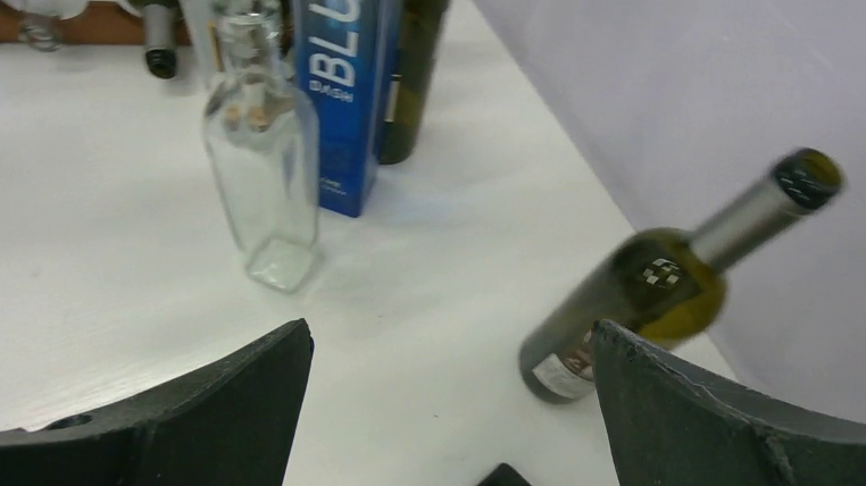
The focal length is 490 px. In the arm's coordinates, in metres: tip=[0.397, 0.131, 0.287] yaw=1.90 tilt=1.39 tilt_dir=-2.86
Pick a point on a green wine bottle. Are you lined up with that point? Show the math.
Green wine bottle: pixel (422, 28)
Spot straight below the gripper: (357, 459)
Error right in the picture: about 0.005 m
Error up in the picture: about 0.299 m
Picture right, in the arm's axes = (cos(yaw), sin(yaw)) = (cos(1.90), sin(1.90)) = (-0.323, 0.946)
Picture up, in the arm's axes = (-sin(yaw), cos(yaw)) = (-0.946, -0.323)
Move = error right * picture right + error up * picture up = 0.005 * (-0.323, 0.946) + 0.299 * (-0.946, -0.323) = (-0.284, -0.092) m
New position = tip + move = (0.397, 0.131) + (-0.284, -0.092) = (0.113, 0.039) m
Distance to move = sqrt((-0.284)^2 + (-0.092)^2) = 0.299 m
Lined up (within 0.02 m)? 0.299 >= 0.02, so no
